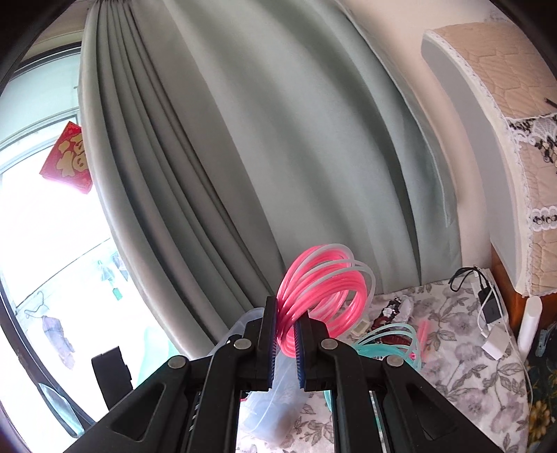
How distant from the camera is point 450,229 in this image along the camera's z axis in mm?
396

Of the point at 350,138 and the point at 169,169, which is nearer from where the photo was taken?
the point at 350,138

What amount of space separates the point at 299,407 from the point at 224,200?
580 millimetres

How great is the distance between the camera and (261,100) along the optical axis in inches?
16.64

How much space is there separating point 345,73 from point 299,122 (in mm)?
156

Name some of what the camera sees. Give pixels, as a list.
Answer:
- red paper decoration [70,157]
- pink rings [324,289]

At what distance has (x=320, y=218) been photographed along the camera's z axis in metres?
0.517

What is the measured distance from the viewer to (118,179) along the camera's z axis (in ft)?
1.249

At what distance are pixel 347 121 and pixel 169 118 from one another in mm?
543

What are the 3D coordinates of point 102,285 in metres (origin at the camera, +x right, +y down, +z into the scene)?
(-1.212, 0.271, 1.049)

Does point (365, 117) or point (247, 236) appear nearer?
point (365, 117)

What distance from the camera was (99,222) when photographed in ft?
3.677

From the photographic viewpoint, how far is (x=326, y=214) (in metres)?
0.513

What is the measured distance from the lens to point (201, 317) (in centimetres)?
48.8

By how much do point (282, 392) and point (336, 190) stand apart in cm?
45.0

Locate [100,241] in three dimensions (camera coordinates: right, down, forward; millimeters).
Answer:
(-1277, -26, 1112)

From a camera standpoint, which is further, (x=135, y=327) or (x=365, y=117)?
(x=135, y=327)

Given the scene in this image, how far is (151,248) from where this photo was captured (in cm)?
44.4
